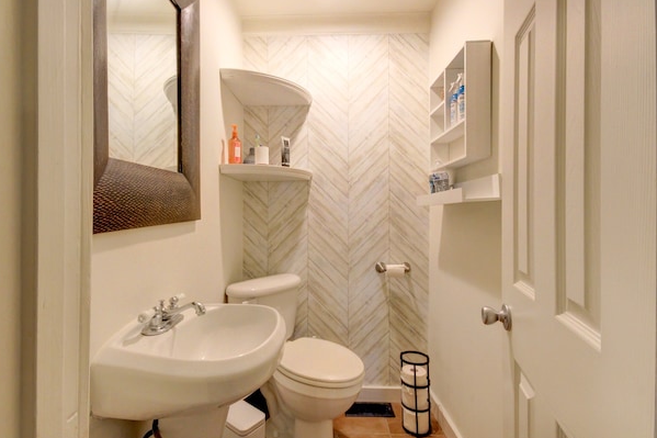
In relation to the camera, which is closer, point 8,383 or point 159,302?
point 8,383

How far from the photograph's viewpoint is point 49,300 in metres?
0.30

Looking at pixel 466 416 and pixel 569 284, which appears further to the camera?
pixel 466 416

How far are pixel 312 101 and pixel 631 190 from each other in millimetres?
1764

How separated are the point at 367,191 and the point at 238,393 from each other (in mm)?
1396

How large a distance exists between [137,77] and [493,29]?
1.31 meters

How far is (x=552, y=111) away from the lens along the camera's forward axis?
55 centimetres

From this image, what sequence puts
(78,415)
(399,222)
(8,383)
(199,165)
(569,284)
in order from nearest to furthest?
(8,383) < (78,415) < (569,284) < (199,165) < (399,222)

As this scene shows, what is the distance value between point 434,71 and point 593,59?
1.50 metres

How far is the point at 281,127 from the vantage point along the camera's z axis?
1908 millimetres

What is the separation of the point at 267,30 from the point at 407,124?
1092mm

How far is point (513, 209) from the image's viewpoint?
2.47ft

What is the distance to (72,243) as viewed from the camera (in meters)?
0.34

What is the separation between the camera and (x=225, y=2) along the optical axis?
1.64m

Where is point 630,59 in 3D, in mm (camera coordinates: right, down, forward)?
(365, -192, 359)

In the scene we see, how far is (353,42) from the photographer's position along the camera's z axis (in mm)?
1909

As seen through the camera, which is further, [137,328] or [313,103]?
[313,103]

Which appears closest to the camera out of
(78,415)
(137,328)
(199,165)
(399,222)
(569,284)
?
(78,415)

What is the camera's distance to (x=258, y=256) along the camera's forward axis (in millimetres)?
1903

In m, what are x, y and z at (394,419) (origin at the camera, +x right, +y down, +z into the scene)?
(0.38, 1.17, 1.69)

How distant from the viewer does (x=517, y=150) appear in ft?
2.42

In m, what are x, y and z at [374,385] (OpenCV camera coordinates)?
(0.29, 1.06, 1.87)

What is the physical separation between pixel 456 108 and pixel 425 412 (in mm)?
1573
